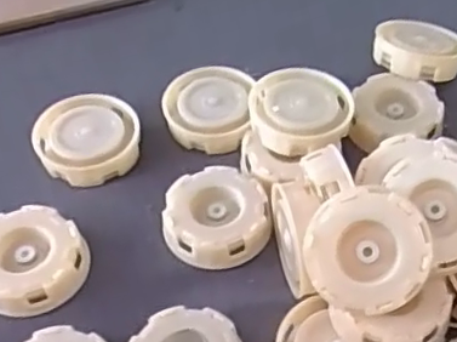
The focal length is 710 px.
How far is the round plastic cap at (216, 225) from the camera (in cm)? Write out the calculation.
Endpoints: (161, 218), (271, 218)
Physical span ≈ 6.9 cm
Span in the image = 271 - 161 = 110 px
Distance from the camera = focal length · physical span / span in the image = 710 · 6.9 / 110 = 44.5 cm
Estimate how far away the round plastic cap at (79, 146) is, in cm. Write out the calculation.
Endpoints: (31, 139), (141, 139)
Physical span ≈ 7.4 cm
Span in the image = 141 - 31 = 110 px
Distance from the camera = focal length · physical span / span in the image = 710 · 7.4 / 110 = 47.8 cm
